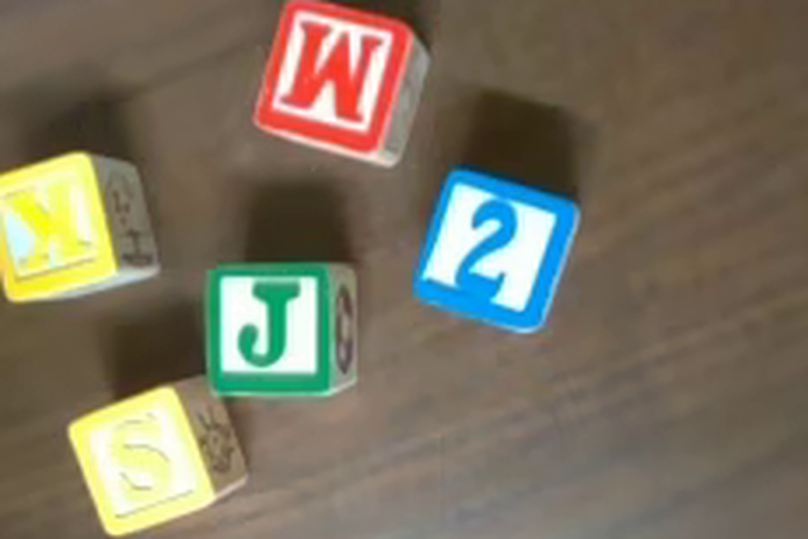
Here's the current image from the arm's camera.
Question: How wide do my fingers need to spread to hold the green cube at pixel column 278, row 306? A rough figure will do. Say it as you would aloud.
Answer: thirty-four millimetres

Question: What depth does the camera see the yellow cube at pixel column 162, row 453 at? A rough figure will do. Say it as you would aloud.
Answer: two hundred seventy-one millimetres

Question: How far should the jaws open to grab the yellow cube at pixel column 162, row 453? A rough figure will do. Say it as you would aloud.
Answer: thirty-seven millimetres

